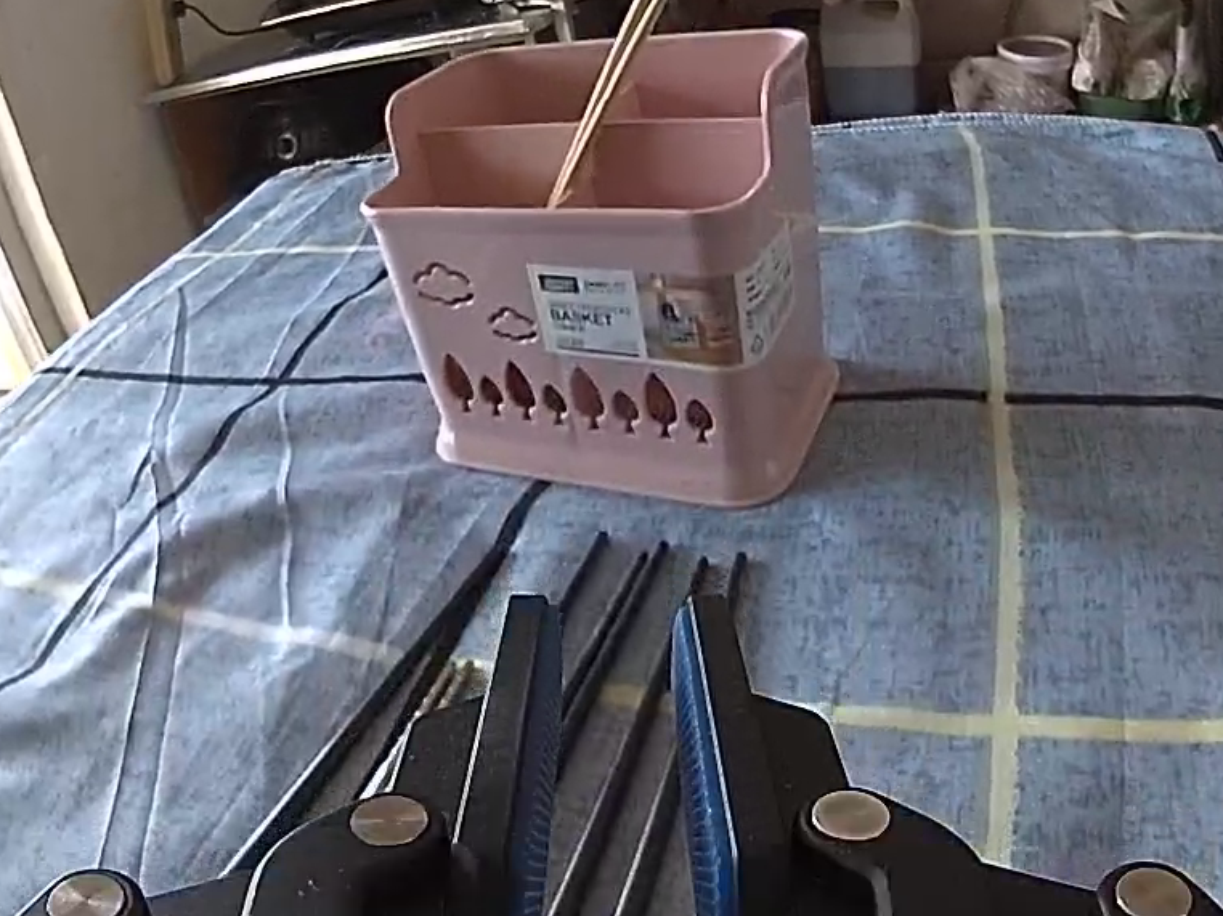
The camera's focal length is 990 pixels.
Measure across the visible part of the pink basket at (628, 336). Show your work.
Real size ≈ 17.2 cm
Opposite edges: (576, 44), (619, 489)
Apparent size = √((619 - 576)² + (489 - 44)²) = 447 px
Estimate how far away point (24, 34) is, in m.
1.23
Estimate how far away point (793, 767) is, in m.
0.09
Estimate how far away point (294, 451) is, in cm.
40.8
